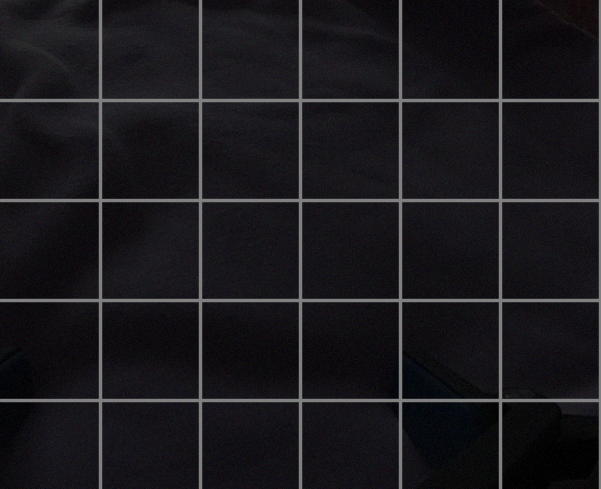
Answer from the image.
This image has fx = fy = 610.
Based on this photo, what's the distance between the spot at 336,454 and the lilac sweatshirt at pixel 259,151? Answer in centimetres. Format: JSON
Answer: {"result_cm": 11.4}
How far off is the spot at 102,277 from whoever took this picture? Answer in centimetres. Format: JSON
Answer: {"result_cm": 15.7}
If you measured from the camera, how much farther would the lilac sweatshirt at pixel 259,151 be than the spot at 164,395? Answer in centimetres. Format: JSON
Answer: {"result_cm": 7.4}
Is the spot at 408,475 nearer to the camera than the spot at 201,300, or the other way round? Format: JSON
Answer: {"result": "spot at 408,475"}
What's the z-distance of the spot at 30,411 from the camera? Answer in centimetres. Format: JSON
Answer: {"result_cm": 12.5}
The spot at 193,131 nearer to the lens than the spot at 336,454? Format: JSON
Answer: {"result": false}
